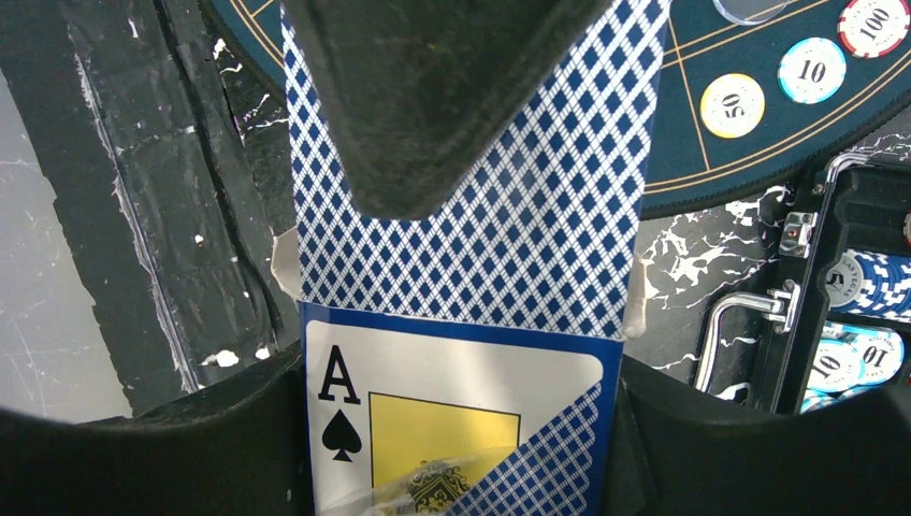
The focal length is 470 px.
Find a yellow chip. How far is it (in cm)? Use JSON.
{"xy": [732, 106], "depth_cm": 29.8}
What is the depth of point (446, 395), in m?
0.089
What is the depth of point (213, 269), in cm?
34.0
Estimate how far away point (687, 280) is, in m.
0.320
